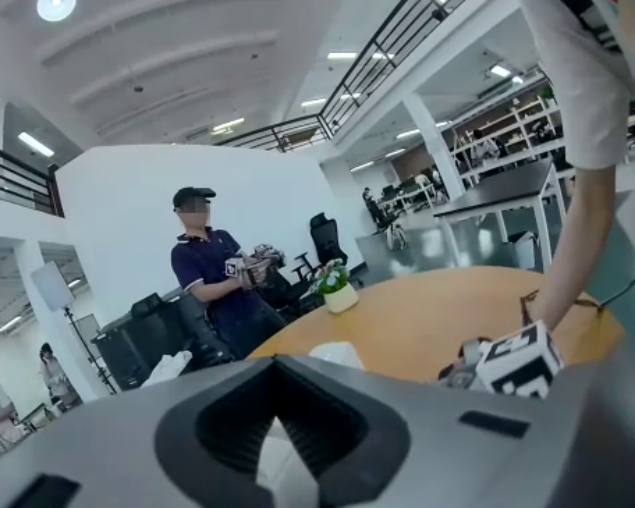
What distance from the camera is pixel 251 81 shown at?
5835 mm

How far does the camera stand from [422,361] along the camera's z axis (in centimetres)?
42.1

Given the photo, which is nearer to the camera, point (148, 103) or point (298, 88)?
point (148, 103)

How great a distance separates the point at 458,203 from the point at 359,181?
5912 mm

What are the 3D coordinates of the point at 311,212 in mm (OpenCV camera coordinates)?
(-93, -689, 3450)

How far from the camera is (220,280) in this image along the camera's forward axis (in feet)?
3.142

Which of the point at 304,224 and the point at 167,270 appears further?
the point at 304,224

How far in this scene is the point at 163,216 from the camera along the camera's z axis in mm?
2410

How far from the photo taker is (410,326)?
0.558 meters

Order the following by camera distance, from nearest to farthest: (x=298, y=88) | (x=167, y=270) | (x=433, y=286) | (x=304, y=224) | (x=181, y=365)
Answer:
(x=433, y=286)
(x=181, y=365)
(x=167, y=270)
(x=304, y=224)
(x=298, y=88)

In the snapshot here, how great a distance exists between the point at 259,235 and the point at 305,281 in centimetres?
96.9

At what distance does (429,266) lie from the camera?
301.4 cm

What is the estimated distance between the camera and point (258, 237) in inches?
118.17

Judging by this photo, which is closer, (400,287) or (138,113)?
(400,287)

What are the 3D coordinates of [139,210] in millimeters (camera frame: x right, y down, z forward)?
(-2441, -623, 2259)

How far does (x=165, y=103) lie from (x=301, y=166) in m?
5.327

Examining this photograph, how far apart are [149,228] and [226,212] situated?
1.133 m

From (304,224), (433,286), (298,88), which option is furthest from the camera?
(298,88)

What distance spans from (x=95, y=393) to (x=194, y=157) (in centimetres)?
335.4

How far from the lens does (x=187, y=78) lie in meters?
4.189

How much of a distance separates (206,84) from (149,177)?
4.983 metres

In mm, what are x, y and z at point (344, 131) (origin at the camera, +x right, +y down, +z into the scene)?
(806, -3202, 5167)

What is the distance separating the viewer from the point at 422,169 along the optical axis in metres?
7.506
